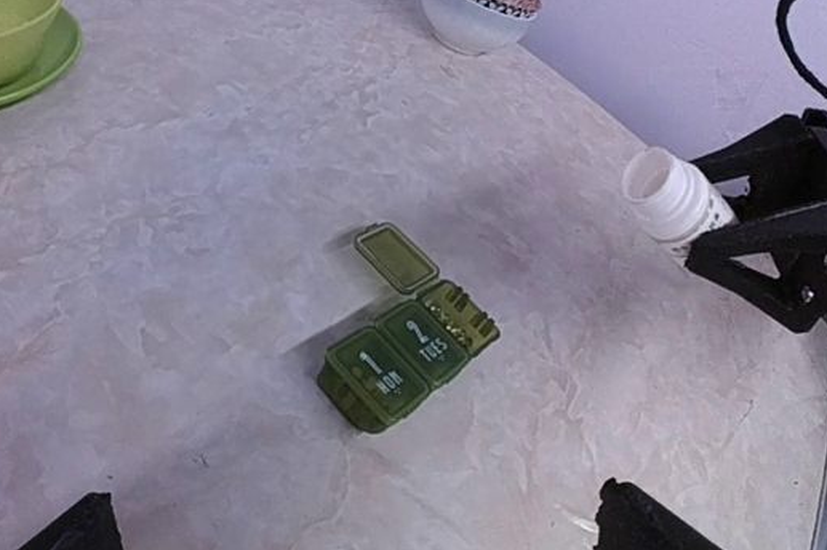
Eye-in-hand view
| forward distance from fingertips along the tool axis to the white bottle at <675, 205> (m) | 0.110 |
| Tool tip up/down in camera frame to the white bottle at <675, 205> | up |
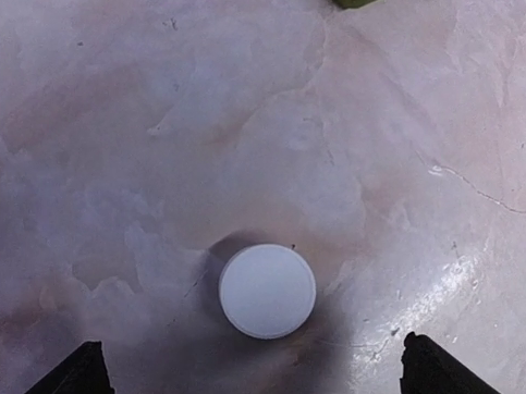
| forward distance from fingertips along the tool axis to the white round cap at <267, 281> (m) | 0.027 |
